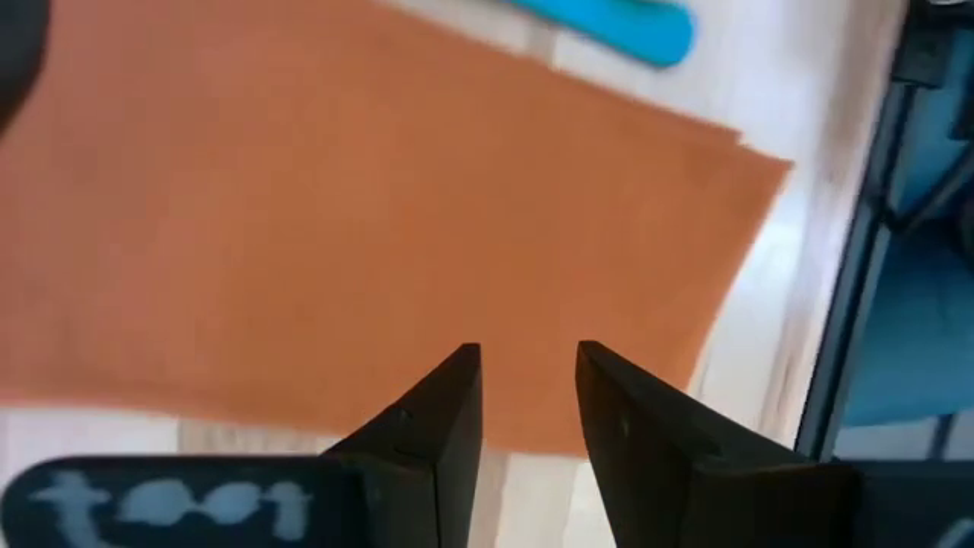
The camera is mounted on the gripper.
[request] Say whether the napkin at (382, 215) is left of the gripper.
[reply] yes
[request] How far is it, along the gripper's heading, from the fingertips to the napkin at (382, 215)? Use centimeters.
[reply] approx. 4.1 centimeters
